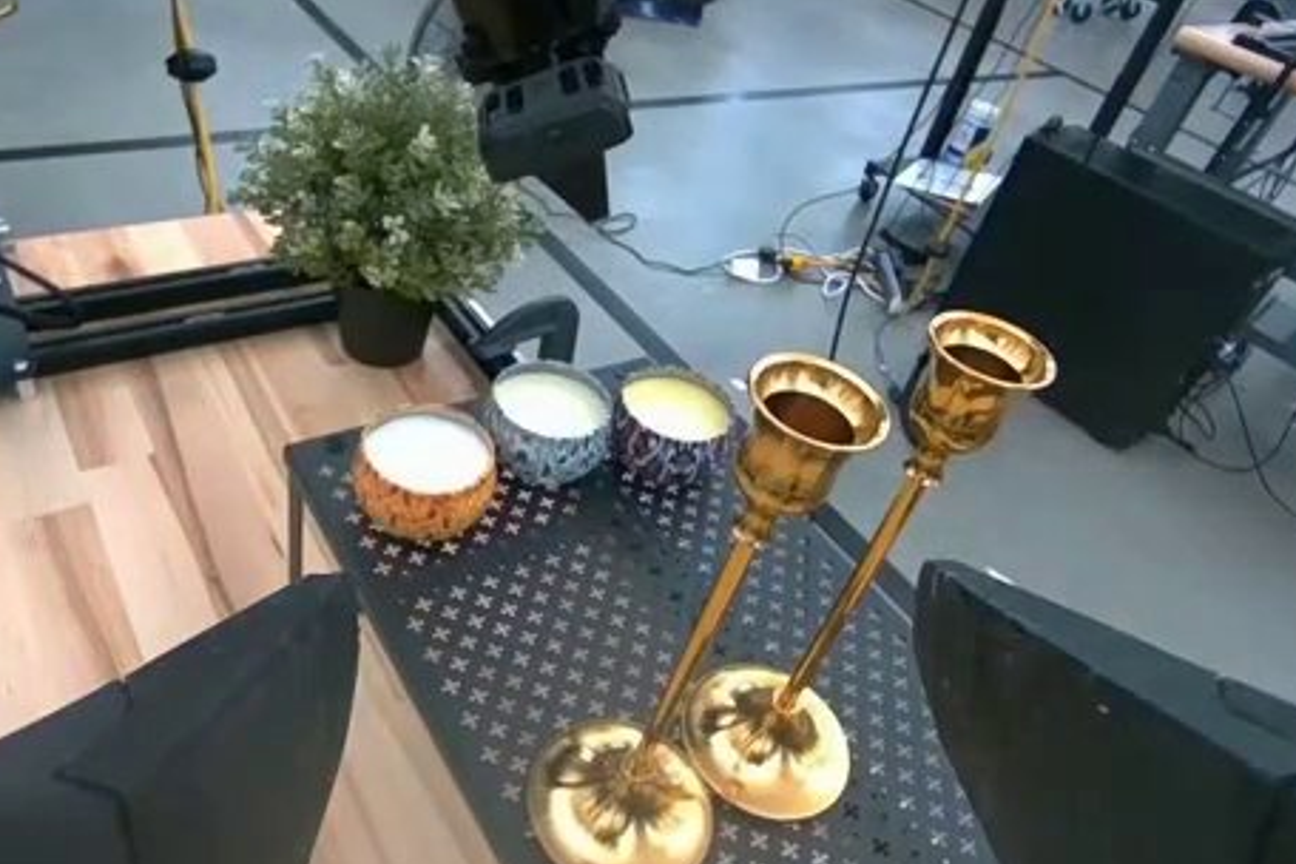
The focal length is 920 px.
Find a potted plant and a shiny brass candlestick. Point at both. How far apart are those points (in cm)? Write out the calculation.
Potted plant: at (385, 206), depth ≈ 57.9 cm
Shiny brass candlestick: at (618, 802), depth ≈ 31.9 cm
Gap in the image plane ≈ 30.3 cm
Depth gap = 57.9 - 31.9 = 26.0 cm
Total distance = √(gap in the image plane² + depth gap²) = √(30.3² + 26.0²) = 39.9 cm
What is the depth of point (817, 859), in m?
0.332
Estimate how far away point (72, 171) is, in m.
2.418
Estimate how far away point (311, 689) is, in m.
0.087
